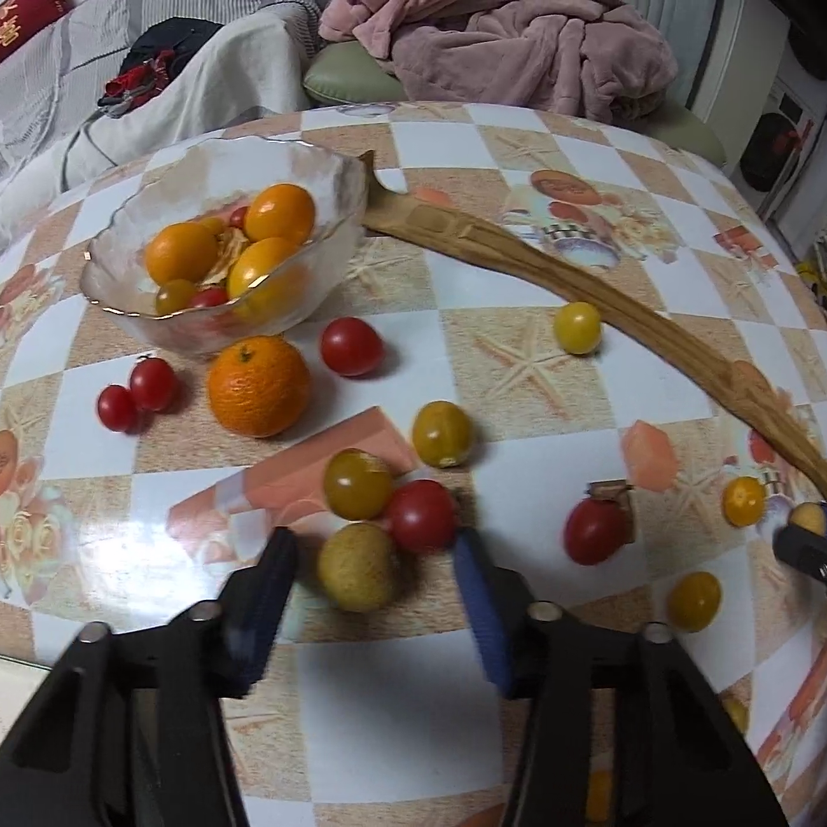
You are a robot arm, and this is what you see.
- Suppose the wrist-camera picture is spun 180 degrees. Of the red tomato at x=422, y=515 or the loose orange at x=259, y=385, which ends up closer to the image's bottom?
= the loose orange
- To make the red tomato at x=422, y=515 bump the loose orange at x=259, y=385 by a sideways shove, should the shove go rightward or leftward, as the camera sees it?
= leftward
- If a printed copy of the photo were rotated by 180 degrees twice, where would the loose orange at x=259, y=385 be, right or left?
= left
